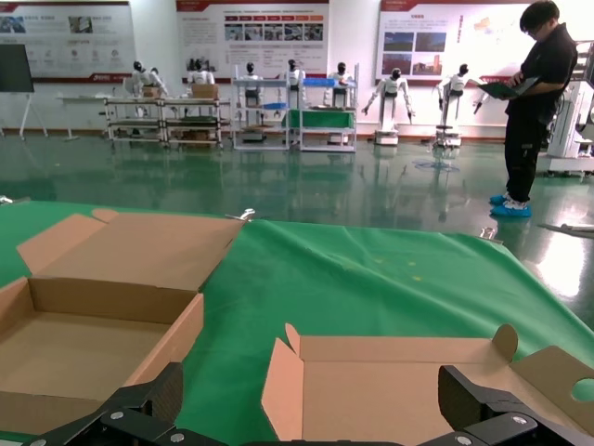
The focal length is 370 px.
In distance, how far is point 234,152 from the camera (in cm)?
480.9

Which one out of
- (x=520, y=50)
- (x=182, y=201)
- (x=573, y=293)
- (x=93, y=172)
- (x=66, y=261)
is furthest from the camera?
(x=520, y=50)

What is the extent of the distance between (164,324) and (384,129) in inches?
198.24

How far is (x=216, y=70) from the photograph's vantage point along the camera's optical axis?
17.897 feet

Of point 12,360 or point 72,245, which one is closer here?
point 12,360

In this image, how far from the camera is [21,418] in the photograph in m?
0.322

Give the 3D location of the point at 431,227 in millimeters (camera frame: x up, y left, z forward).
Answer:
(-15, -958, 2634)

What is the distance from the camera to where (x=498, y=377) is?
387 millimetres

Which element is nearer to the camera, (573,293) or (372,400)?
(372,400)

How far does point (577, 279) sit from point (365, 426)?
226.0 centimetres

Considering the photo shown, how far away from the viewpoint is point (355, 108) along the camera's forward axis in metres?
4.518

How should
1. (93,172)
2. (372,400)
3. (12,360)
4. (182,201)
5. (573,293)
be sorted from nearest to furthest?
(372,400) → (12,360) → (573,293) → (182,201) → (93,172)

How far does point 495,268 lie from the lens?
2.030 feet

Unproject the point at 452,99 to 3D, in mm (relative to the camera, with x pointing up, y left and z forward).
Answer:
(1671, -2050, 4827)

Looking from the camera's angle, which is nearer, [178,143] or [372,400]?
[372,400]

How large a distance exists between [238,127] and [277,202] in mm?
2403

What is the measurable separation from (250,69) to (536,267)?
4.583m

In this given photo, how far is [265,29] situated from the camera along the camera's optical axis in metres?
5.229

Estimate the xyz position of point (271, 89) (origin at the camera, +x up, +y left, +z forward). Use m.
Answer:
(1.886, 0.383, 5.061)

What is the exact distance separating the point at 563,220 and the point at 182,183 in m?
3.297

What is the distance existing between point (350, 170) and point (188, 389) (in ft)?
12.590

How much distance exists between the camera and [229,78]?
547.8cm

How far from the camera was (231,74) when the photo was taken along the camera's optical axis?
5.462 metres
